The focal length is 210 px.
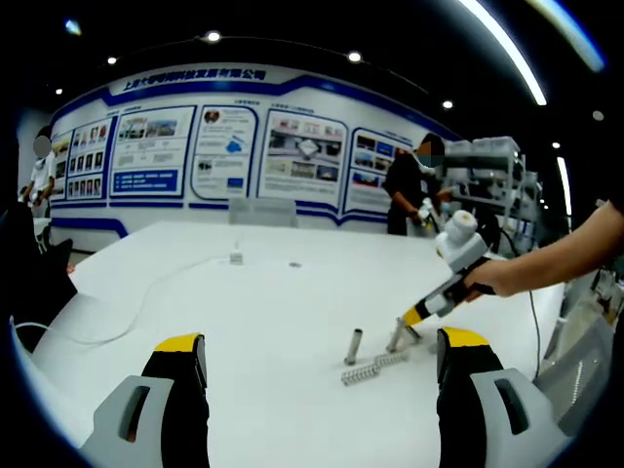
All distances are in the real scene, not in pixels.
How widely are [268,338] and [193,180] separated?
2.191m

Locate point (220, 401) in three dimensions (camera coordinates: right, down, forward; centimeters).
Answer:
(-10.6, 17.6, 15.3)

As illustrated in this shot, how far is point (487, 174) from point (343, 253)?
3.499 m

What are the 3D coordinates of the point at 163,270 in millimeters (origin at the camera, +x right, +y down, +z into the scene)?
(-392, 81, 411)

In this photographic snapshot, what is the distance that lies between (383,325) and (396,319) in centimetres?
4.0

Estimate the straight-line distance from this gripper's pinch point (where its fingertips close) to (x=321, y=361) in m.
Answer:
0.172

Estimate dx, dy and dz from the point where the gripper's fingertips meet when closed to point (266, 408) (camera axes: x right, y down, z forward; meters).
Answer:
(-0.059, 0.122, 0.045)

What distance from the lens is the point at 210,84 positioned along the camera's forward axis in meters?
1.621

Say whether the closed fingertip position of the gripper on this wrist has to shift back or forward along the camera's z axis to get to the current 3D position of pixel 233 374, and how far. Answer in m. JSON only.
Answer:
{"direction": "forward", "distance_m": 0.082}

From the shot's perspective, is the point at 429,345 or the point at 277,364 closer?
the point at 277,364

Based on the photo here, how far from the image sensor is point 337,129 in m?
2.191

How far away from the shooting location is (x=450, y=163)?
97.03 inches

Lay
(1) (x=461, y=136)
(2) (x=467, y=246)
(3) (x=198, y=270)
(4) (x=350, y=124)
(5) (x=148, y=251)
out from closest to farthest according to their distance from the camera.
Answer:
(2) (x=467, y=246) → (3) (x=198, y=270) → (5) (x=148, y=251) → (4) (x=350, y=124) → (1) (x=461, y=136)

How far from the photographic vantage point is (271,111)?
1935 millimetres

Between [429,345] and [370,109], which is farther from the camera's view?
[370,109]

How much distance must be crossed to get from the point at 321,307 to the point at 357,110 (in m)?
2.547

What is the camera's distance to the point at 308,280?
50.9 centimetres

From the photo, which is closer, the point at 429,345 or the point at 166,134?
the point at 429,345

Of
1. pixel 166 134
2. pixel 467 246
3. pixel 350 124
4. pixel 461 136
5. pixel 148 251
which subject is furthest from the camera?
pixel 461 136

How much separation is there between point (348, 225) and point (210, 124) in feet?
6.689

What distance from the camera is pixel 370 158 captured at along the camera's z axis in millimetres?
2390

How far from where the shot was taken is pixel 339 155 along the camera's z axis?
227.8 centimetres

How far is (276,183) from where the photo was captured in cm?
216.9

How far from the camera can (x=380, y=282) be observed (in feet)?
1.788

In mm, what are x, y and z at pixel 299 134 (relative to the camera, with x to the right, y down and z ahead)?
(-206, -1163, 2091)

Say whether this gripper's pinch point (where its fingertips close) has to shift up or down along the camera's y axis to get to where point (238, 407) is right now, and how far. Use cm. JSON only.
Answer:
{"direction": "down", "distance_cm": 12.0}

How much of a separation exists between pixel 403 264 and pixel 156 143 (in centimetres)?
259.3
